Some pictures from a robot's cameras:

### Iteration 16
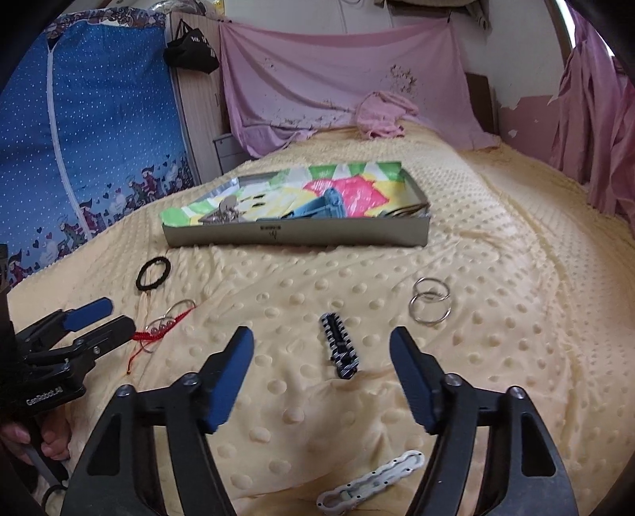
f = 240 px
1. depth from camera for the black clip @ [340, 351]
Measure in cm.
14.1
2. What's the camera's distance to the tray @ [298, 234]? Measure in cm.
24.9

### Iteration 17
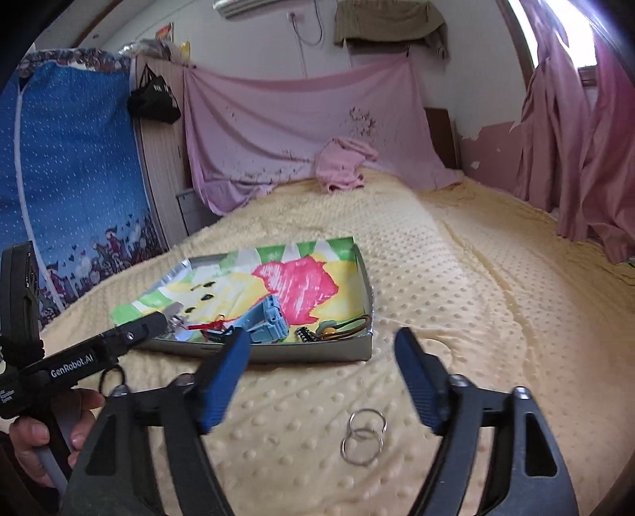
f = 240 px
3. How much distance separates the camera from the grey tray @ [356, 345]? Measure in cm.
21.3
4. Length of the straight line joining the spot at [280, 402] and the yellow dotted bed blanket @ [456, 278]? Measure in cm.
29.9

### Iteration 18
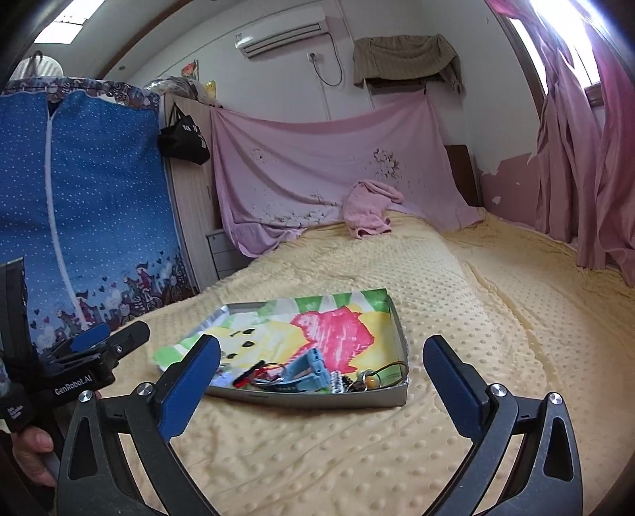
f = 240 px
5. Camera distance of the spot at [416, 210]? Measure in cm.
126.6

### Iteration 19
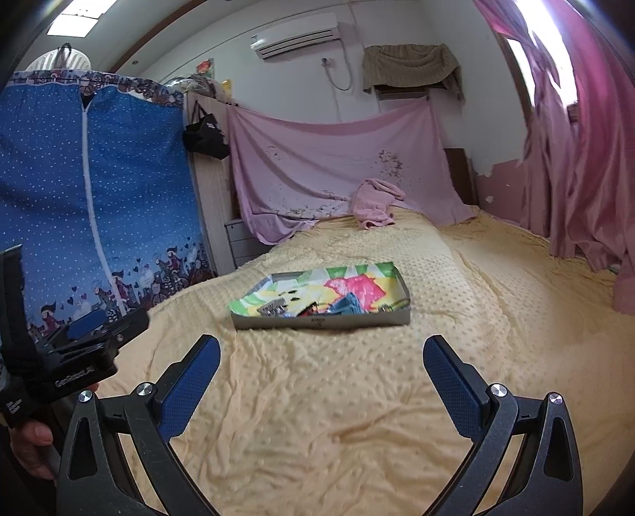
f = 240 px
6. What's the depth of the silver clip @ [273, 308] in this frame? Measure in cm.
47.5

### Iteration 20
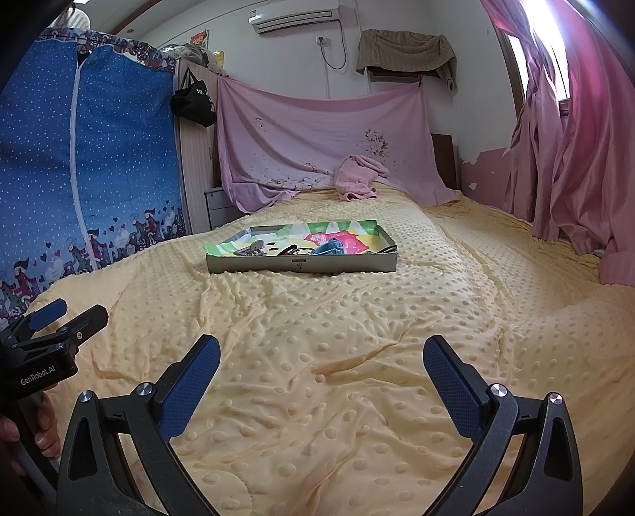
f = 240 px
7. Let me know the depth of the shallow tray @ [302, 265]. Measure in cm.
40.2
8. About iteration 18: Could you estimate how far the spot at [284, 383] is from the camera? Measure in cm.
25.8
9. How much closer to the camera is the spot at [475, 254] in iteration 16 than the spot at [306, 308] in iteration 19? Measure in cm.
25.3
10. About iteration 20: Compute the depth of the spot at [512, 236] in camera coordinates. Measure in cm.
69.8
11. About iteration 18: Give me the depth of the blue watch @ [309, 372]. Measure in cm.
26.4
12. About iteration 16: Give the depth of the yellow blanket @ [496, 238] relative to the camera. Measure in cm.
22.6
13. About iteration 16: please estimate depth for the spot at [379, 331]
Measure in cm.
15.1
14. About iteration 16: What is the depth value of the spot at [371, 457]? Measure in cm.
9.2
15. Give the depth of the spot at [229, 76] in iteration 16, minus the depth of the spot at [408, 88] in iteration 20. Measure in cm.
-25.7
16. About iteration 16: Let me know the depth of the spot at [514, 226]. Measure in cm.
26.5
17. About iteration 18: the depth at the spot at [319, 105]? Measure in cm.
156.8
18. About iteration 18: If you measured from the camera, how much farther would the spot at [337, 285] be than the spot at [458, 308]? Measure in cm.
21.0
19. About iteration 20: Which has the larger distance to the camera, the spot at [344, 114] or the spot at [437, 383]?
spot at [344, 114]
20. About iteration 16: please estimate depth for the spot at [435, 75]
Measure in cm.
110.2
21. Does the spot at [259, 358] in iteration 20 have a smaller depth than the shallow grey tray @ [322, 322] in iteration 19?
Yes.
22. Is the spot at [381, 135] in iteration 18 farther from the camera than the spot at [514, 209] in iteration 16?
Yes.
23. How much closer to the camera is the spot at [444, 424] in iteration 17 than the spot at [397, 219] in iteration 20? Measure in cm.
71.2
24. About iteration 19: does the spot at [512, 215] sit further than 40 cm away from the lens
Yes.
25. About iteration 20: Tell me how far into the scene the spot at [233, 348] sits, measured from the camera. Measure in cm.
23.4
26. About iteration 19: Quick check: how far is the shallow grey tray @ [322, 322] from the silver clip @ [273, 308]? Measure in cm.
11.0
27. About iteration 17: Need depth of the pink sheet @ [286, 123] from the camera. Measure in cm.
142.9
